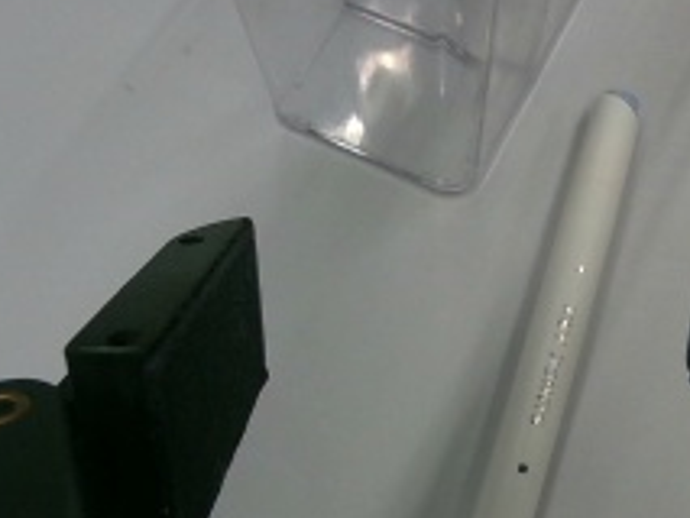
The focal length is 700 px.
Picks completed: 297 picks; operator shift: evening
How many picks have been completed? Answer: 297 picks
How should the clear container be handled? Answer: Grip it gently, since thin clear plastic could crack or bend if squeezed hard.
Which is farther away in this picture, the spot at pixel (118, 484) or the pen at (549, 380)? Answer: The pen at (549, 380) lies farther out.
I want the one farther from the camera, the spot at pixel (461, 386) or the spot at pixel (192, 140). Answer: It's the spot at pixel (192, 140).
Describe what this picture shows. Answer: A black gripper part reaches over a pale surface where a white pen and a clear plastic container are lying.
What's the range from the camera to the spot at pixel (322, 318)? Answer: Looks like 17.5 centimetres.
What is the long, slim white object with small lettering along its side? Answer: A pen
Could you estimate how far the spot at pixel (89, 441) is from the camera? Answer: The spot at pixel (89, 441) sits about 7.4 centimetres away.
